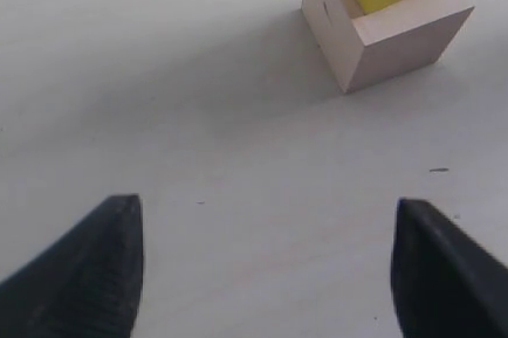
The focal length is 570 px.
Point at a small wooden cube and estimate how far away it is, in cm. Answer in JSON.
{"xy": [389, 42], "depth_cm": 35.6}
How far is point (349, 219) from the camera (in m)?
0.379
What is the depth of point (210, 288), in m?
0.358
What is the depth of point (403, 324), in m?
0.113
